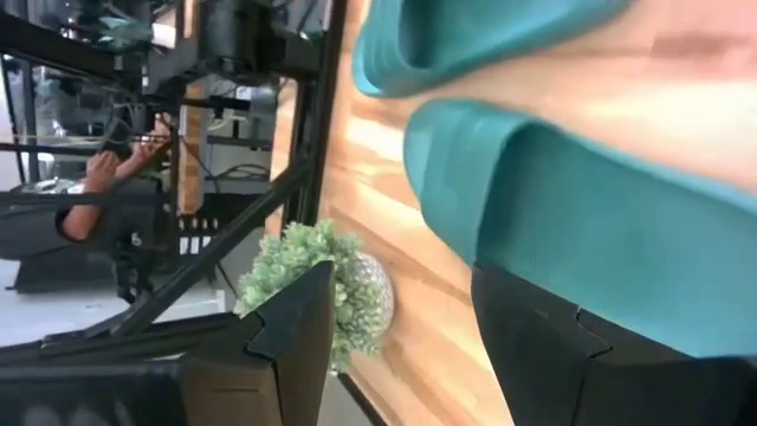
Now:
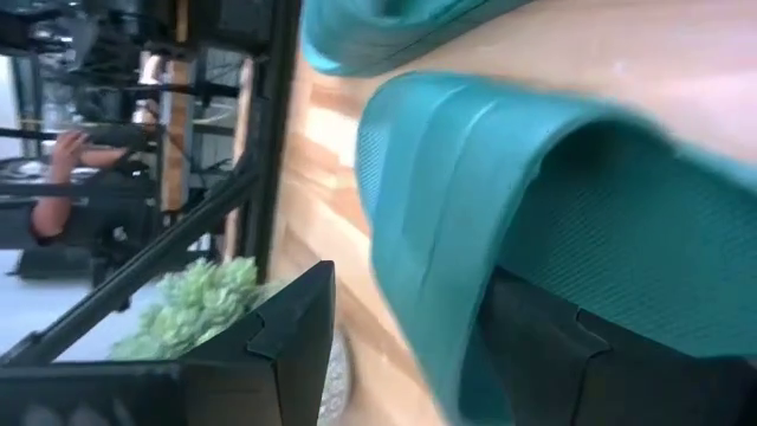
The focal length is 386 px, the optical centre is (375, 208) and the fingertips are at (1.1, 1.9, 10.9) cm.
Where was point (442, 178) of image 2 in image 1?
[464, 159]
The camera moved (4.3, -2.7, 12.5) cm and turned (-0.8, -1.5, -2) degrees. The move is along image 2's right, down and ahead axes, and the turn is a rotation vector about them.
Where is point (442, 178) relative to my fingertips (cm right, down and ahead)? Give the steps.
Same point in image 1: (464, 159)
Lens distortion: small
With the camera's turn undone = (464, 159) rotated by (0.8, 1.5, 2) degrees = (477, 157)
Shift in x = 477 - 442 = 35 px
Pixels from centre = 477 - 375 = 102 px
Depth = (focal length × move right - pixels from centre × move ahead) / shift = (386 × 4.3 - 102 × 12.5) / 35 = (1659.8 - 1275) / 35 = 384.8 / 35 = 11.0 cm
Right of the camera = (x - centre x) × depth / focal length = (442 - 375) × 11.0 / 386 = 1.9 cm
Down from the camera = (y - centre y) × depth / focal length = (178 - 208) × 11.0 / 386 = -0.9 cm
From the fingertips = (right, down, depth) - fingertips = (1.9, -0.9, 11.0) - (1.1, 1.9, 10.9) = (0.8, -2.8, 0.1) cm
Would the fingertips close on that exact spot? no
